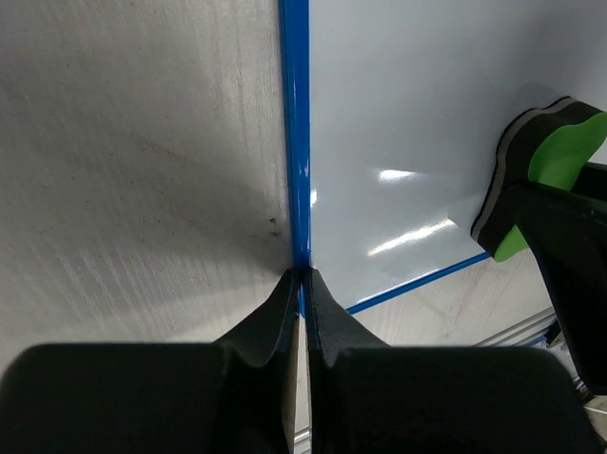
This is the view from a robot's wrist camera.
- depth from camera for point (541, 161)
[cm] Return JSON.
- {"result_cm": 14.9}
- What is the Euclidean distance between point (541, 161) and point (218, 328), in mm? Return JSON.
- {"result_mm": 147}
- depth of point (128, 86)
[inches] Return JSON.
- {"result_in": 3.4}
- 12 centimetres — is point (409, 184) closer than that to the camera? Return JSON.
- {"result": false}
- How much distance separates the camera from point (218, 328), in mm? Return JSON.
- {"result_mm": 160}
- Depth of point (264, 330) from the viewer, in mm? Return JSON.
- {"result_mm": 86}
